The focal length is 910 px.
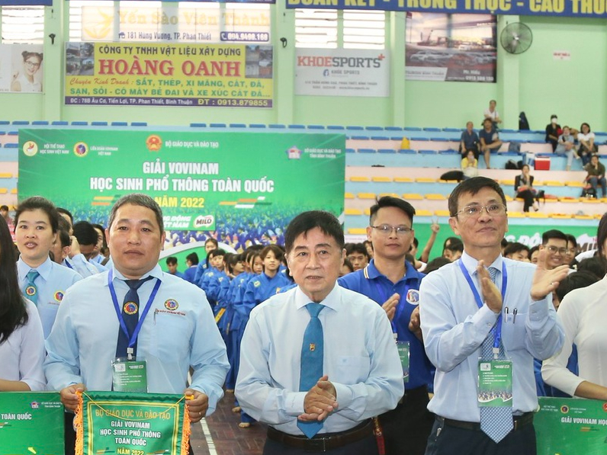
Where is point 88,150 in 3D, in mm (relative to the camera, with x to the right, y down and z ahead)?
(-2518, -913, 10556)

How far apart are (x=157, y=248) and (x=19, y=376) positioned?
2.32 ft

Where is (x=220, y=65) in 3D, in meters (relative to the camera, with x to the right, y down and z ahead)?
(-2.05, -3.94, 22.50)

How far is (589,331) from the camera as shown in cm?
391

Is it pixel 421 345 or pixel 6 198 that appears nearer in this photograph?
pixel 421 345

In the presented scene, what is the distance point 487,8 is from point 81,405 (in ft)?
62.9

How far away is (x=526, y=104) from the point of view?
24990 mm

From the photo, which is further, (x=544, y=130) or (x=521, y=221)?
(x=544, y=130)

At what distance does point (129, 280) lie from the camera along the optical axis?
3.19m

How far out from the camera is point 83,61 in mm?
21905

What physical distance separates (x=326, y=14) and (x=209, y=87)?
346 cm

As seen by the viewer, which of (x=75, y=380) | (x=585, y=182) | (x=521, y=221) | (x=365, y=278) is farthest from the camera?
(x=585, y=182)

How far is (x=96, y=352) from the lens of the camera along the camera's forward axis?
10.3 feet

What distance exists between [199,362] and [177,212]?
25.9 feet

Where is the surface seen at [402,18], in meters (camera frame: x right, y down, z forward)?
(2.32, -5.13, 23.74)

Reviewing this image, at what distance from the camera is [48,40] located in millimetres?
21675

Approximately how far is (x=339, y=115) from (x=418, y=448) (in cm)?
1937

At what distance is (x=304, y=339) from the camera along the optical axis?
317 cm

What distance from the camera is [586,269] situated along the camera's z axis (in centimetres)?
517

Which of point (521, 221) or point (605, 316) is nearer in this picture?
point (605, 316)

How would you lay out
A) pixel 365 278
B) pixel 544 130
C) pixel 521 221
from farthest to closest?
1. pixel 544 130
2. pixel 521 221
3. pixel 365 278

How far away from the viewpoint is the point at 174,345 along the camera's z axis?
3172mm

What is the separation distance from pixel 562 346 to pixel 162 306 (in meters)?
1.54
